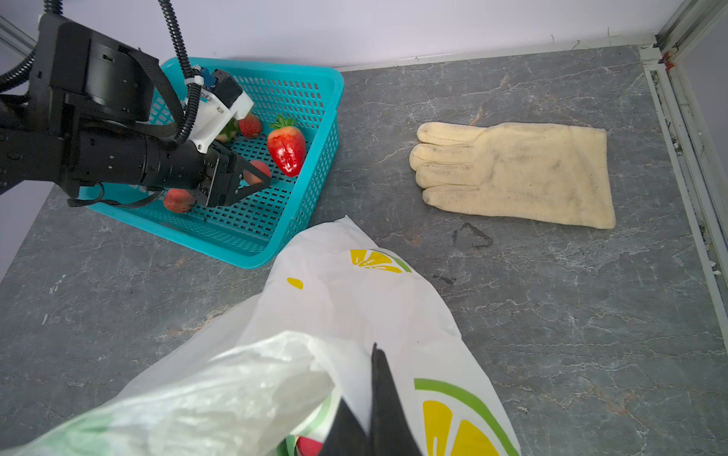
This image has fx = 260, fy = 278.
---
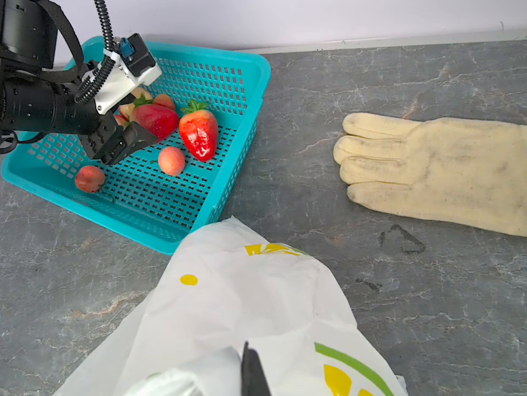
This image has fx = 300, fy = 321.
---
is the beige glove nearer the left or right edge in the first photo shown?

Right.

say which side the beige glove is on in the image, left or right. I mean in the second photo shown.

Right.

